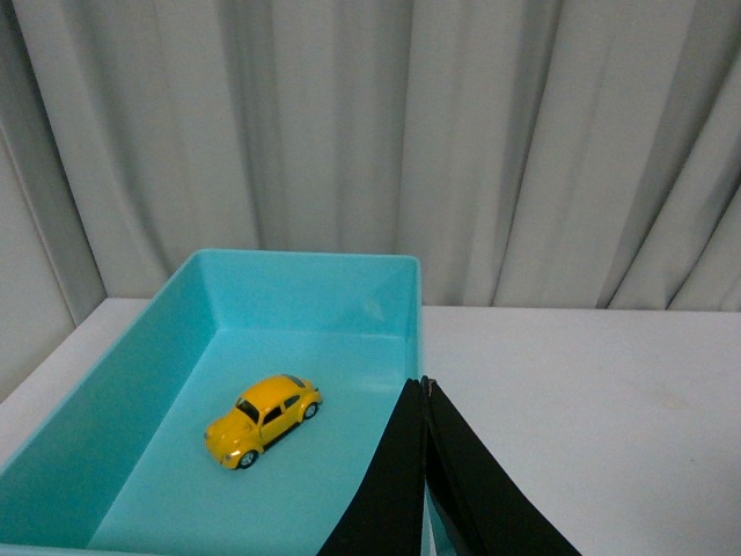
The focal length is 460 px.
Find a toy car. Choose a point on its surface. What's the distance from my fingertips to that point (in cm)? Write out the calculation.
Where the fingertips would meet: pixel (410, 382), depth ≈ 10.2 cm
Toy car: pixel (279, 402), depth ≈ 38.2 cm
Forward = object depth − fingertip depth = 38.2 − 10.2 = 28.0 cm
Right of the fingertips ≈ -8.4 cm
Down from the fingertips ≈ 7.6 cm
Total distance = √(forward² + right² + down²) = √(28.0² + (-8.4)² + 7.6²) = 30.2 cm
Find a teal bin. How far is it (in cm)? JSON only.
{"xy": [117, 474], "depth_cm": 34.6}
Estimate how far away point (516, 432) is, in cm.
42.0
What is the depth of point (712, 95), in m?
0.437
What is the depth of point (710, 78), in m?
0.435
